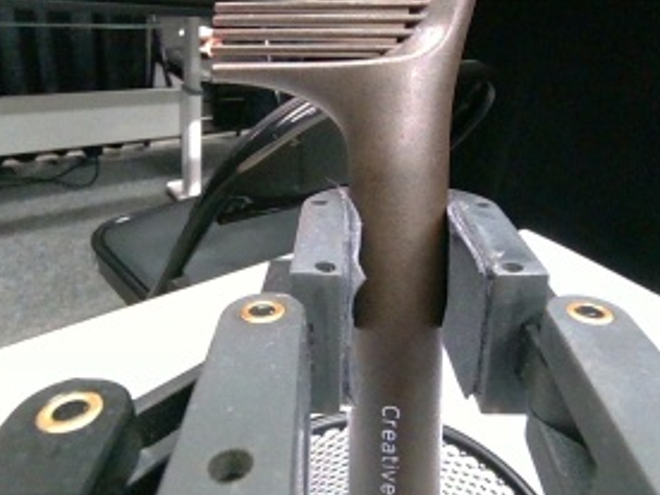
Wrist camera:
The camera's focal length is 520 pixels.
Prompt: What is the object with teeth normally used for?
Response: Combing hair

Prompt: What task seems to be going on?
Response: Holding a comb over a mesh container

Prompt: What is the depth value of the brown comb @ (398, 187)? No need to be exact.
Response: About 94mm.

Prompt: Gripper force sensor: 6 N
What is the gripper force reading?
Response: The gripper force reading is 6 N.

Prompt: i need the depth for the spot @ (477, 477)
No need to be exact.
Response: Close to 146mm.

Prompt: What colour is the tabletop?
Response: White

